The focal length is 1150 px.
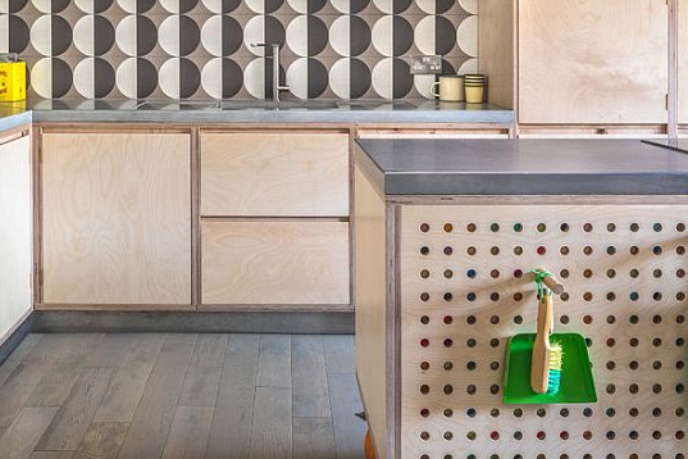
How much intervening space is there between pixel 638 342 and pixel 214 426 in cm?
140

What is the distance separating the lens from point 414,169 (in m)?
2.38

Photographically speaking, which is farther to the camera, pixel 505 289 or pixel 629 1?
pixel 629 1

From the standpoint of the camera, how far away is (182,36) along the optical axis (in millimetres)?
5054

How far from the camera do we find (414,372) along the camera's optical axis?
7.86 feet

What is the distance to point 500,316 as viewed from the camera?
240 cm

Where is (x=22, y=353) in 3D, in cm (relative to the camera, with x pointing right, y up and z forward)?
(-118, -45, 417)

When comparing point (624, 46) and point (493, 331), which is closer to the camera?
point (493, 331)

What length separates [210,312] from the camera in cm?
453

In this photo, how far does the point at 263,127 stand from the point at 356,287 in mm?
1430

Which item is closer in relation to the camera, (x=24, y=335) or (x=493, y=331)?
(x=493, y=331)

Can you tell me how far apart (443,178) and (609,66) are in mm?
2419

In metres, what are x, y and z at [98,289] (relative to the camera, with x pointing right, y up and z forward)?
(-0.96, -0.23, 4.47)

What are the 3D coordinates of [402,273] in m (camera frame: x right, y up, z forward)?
(0.12, -0.09, 2.38)

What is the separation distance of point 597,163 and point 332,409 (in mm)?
1372

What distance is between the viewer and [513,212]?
7.81 feet

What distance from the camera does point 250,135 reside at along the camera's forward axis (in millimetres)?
4410

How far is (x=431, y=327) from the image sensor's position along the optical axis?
239 cm

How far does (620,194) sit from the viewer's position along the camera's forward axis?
2383 millimetres

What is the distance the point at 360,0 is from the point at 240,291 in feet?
4.76

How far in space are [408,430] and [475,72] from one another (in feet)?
9.76
